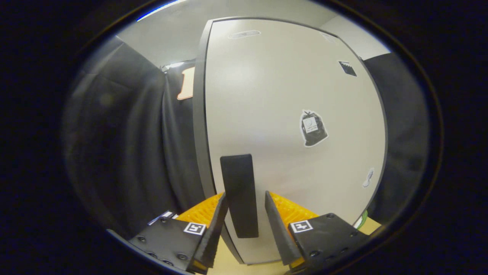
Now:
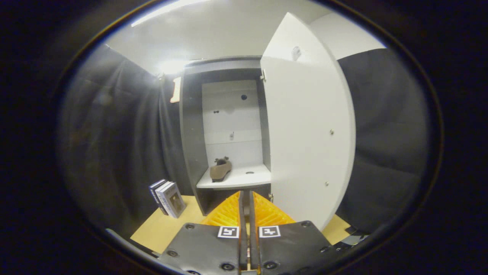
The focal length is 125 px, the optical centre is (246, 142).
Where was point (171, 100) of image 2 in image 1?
[179, 96]
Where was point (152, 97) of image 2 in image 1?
[154, 91]
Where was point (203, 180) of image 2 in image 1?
hidden
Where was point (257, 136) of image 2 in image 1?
hidden
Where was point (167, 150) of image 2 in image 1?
[173, 162]
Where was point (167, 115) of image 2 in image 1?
[172, 114]
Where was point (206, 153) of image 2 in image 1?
hidden
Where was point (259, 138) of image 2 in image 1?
hidden
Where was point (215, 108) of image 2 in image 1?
hidden
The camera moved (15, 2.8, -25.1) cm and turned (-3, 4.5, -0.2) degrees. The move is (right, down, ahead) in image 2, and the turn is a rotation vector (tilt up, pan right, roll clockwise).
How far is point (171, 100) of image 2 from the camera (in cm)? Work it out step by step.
Match in image 1: (179, 96)
Lens distortion: too large to triangulate
Estimated depth ~ 91.4 cm
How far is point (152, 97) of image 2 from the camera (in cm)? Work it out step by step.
Match in image 1: (154, 91)
Lens distortion: too large to triangulate
Estimated depth ~ 80.2 cm
